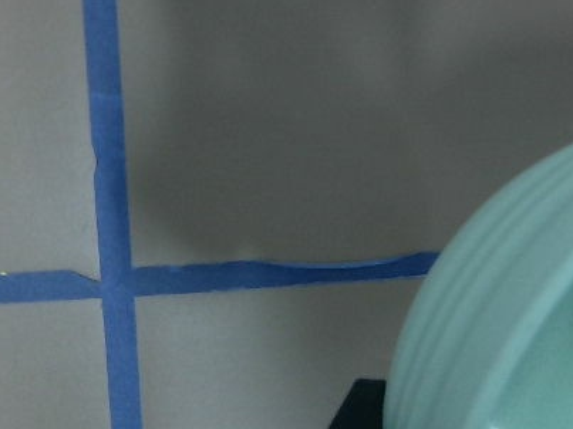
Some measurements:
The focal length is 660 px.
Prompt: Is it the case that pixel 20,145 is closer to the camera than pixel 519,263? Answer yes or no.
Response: no

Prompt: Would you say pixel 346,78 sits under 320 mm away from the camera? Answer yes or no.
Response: yes

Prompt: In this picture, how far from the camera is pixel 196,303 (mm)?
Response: 220 mm

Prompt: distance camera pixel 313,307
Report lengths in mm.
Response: 224 mm

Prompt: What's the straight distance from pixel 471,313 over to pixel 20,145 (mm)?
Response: 152 mm

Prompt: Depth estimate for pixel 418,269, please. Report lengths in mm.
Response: 225 mm

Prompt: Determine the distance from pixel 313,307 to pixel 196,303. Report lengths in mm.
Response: 39 mm

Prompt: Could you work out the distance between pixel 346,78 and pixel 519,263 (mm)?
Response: 118 mm

